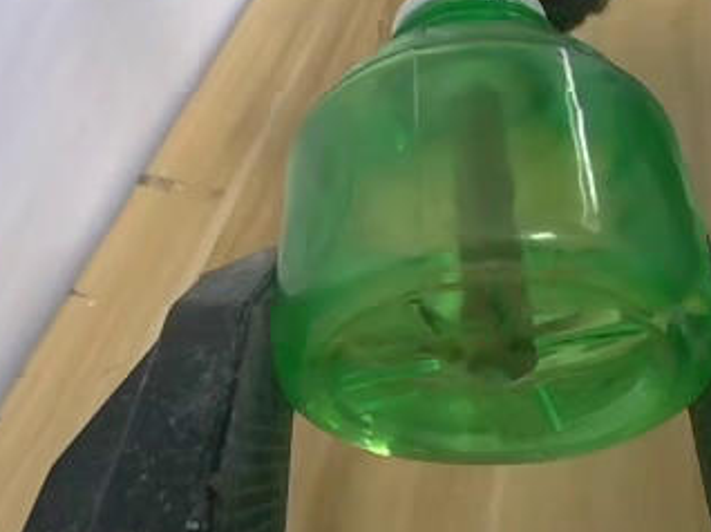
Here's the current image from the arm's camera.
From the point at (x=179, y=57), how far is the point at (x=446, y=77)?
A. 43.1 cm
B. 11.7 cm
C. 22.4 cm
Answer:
A
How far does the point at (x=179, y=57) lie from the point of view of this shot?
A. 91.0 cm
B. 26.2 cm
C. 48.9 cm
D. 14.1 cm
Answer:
C
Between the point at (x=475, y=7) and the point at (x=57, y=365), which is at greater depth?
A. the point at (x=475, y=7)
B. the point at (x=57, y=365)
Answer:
B
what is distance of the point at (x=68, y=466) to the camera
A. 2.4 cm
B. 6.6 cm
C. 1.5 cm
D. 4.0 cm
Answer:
B
